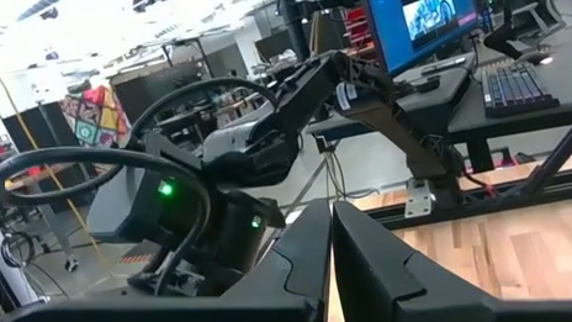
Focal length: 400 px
From point x=223, y=312, how far is point x=328, y=251, in centimetres? Number only.
4

From point x=238, y=27, how far is point x=322, y=17, in centimetres? Number only.
423

From point x=96, y=283, how far is point x=218, y=28, in centimetres? Number only.
338

depth of point x=58, y=293
Measure in centimetres. Number only.
332

Tell which is farther away: point x=223, y=312 or point x=96, y=283.
point x=96, y=283

Need the camera-distance difference: point x=238, y=27 minus point x=322, y=17. Measure in centimetres. Number only.
395

What's the camera's distance to point x=328, y=251, in centimetres? Number only.
8

does point x=218, y=28 exceed 700 cm in distance from the camera
True or false?
false

